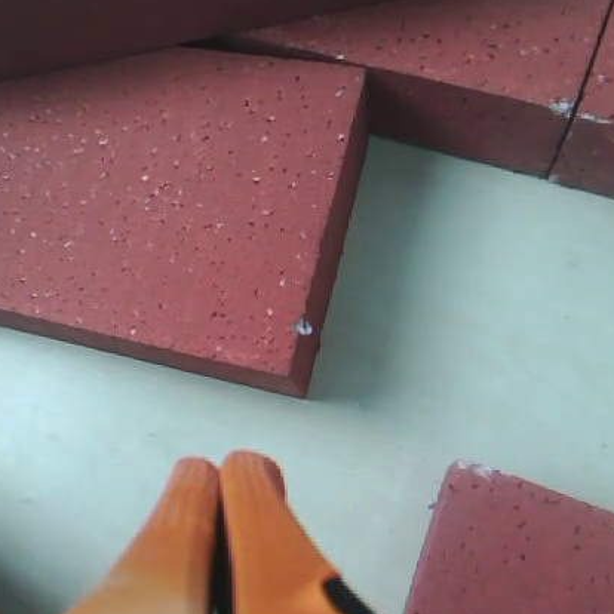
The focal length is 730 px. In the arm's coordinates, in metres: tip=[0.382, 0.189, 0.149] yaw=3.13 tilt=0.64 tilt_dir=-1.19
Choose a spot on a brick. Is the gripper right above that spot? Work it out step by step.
Brick: pixel (95, 197)
Spot straight below the gripper: (336, 497)
Offset right in the image ≈ -0.084 m
Offset up in the image ≈ 0.111 m
Image right, in the arm's axes = (cos(yaw), sin(yaw)) = (cos(3.13), sin(3.13)) = (-1.000, 0.012)
Image up, in the arm's axes = (-sin(yaw), cos(yaw)) = (-0.012, -1.000)
Move = offset right × image right + offset up × image up = -0.084 × (-1.000, 0.012) + 0.111 × (-0.012, -1.000) = (0.083, -0.112) m
New position = tip + move = (0.382, 0.189) + (0.083, -0.112) = (0.465, 0.077) m
Length of the move = √(0.083² + (-0.112)²) = 0.139 m
Lined up (within 0.02 m)? 0.139 ≥ 0.02, so no
